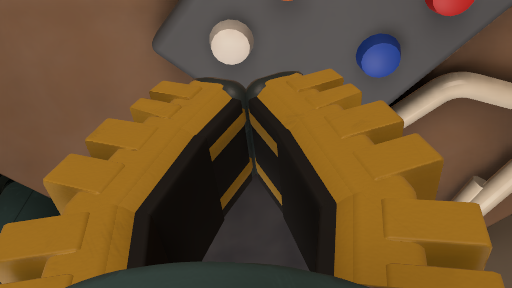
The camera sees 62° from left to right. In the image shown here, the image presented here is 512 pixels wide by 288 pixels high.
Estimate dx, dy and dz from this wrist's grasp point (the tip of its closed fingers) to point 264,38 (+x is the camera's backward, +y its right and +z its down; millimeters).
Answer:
(-194, 8, -77)

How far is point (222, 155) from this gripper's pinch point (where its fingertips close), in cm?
1.4

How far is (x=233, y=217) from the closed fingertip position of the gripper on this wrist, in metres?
0.298

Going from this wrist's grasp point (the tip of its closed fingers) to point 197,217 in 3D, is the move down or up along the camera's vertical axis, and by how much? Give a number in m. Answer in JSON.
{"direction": "down", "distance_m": 0.018}

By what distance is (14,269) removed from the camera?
7.3 centimetres

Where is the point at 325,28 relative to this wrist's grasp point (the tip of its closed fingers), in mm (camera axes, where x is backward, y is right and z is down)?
(-188, 51, -82)

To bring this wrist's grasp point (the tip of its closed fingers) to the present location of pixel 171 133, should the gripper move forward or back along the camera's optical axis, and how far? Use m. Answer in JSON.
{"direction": "back", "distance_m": 0.022}

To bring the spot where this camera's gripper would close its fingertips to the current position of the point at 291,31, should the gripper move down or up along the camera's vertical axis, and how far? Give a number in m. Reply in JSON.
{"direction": "up", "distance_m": 0.081}

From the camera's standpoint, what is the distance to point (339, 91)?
103mm

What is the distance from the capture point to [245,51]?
307 millimetres

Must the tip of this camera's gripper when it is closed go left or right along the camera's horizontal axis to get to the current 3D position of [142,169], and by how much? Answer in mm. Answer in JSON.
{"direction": "left", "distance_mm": 22}

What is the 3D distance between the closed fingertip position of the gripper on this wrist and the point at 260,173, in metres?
0.010

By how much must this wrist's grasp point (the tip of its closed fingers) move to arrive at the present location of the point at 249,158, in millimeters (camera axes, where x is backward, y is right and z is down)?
(-3, 0, 5)

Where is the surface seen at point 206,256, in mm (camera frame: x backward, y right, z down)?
(-436, -50, 115)

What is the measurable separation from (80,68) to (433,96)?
0.297 metres

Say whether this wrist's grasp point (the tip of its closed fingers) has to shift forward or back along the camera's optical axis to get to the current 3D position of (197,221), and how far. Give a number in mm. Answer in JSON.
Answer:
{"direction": "back", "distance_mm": 18}

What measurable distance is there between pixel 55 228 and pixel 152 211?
0.056ft

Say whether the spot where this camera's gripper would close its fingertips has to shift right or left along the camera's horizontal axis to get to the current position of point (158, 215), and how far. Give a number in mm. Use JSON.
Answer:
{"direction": "left", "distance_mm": 18}

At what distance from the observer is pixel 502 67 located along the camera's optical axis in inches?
13.87

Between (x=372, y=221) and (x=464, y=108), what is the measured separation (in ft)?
1.155
